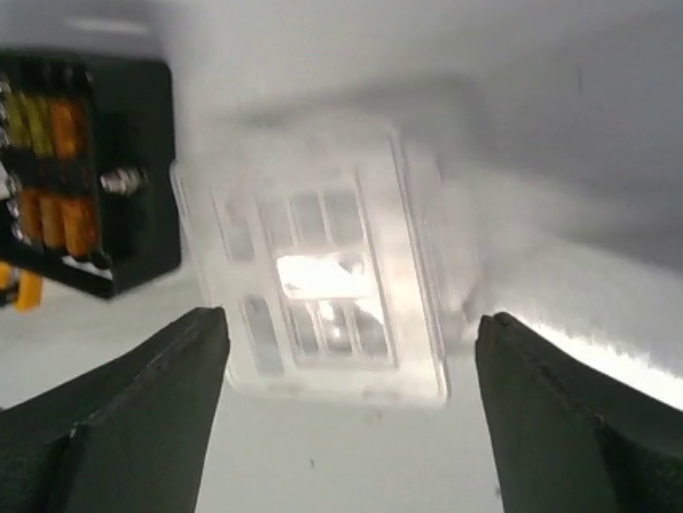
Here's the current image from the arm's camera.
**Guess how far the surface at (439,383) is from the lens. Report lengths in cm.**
20.6 cm

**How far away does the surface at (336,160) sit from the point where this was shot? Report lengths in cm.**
20.3 cm

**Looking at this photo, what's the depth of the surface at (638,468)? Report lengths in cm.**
6.7 cm

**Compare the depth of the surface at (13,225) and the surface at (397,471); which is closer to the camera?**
the surface at (397,471)

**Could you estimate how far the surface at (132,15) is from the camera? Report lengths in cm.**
23.3 cm

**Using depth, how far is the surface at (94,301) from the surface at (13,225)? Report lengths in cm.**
5.2 cm

